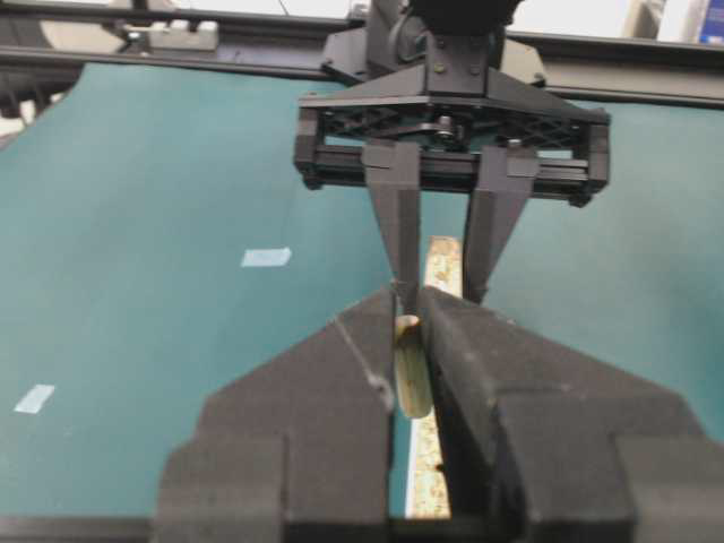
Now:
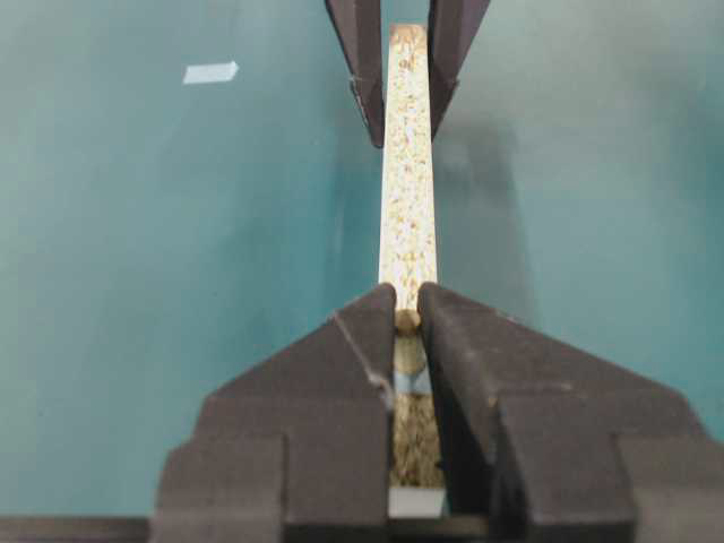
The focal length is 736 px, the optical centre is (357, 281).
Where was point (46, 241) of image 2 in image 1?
[141, 481]
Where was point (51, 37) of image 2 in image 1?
[167, 305]
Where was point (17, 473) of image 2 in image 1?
out of view
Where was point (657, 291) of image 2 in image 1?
out of view
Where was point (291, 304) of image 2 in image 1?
out of view
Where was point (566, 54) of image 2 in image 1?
[603, 346]
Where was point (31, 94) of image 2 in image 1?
[144, 351]
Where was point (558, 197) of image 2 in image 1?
hidden
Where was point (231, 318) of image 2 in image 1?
out of view
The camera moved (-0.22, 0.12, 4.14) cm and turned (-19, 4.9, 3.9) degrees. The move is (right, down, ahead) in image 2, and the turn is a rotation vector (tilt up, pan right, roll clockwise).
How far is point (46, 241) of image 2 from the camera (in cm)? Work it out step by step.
Same point in image 1: (141, 481)
Lens distortion: small
Without the rotation = (141, 481) rotated by (19, -4.9, -3.9) degrees = (86, 250)
Shift in x = 86 − 46 = 40 px
Pixels from centre = 86 − 357 = -271 px
Depth = (focal length × move right − pixels from centre × move ahead) ÷ shift = (736 × (-0.22) − (-271) × 4.14) ÷ 40 = (-161.92 − (-1121.94)) ÷ 40 = 960.02 ÷ 40 = 24.0 cm
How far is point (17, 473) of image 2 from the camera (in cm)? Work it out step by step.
Same point in image 1: out of view, so can't triangulate
Depth ≈ 18.8 cm
